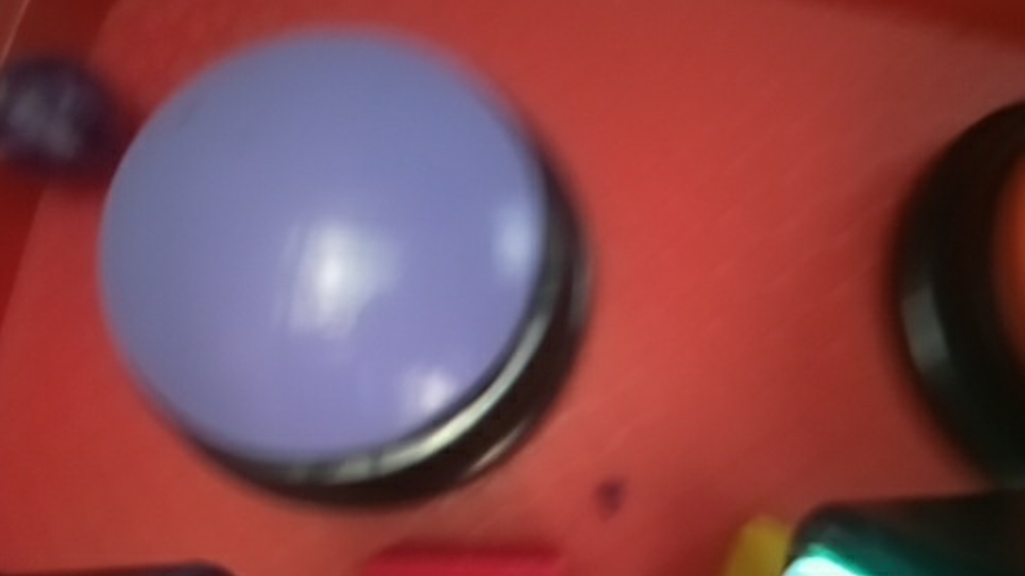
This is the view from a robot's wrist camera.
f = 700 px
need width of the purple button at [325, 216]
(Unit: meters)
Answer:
0.069
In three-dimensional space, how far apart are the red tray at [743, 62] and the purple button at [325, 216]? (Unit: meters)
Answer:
0.099
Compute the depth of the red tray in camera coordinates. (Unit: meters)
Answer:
0.148
